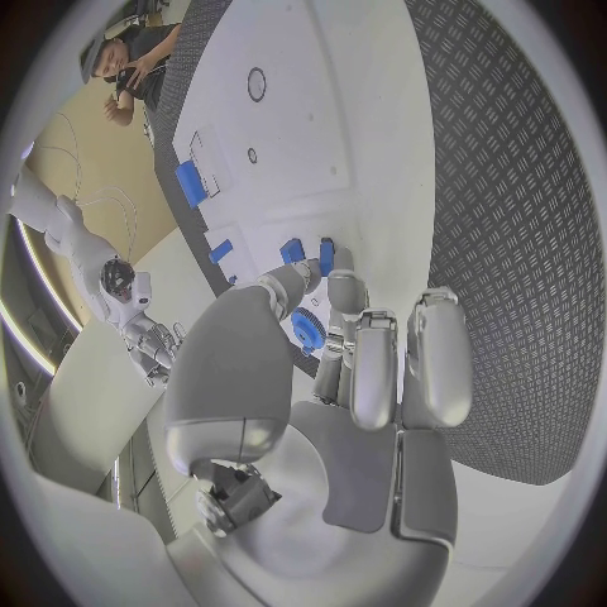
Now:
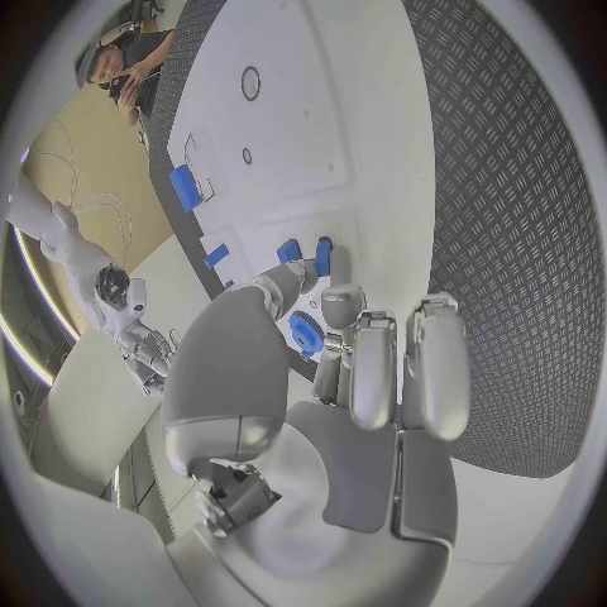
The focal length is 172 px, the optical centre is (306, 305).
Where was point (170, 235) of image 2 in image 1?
[174, 229]
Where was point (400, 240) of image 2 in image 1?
[399, 244]
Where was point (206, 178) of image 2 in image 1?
[211, 175]
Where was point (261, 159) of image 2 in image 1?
[266, 159]
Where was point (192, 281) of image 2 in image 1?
[196, 274]
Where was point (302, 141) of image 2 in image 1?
[306, 143]
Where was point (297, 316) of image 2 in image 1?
[299, 313]
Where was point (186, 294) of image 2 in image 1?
[189, 286]
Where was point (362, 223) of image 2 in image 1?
[363, 225]
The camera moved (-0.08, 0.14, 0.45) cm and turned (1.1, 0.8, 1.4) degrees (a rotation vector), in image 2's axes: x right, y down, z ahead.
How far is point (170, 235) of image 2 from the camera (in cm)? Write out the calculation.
In image 1: (174, 229)
Lens distortion: too large to triangulate
Depth ≈ 122.5 cm
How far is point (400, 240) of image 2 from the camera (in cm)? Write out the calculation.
In image 1: (399, 244)
Lens distortion: too large to triangulate
Depth ≈ 9.8 cm
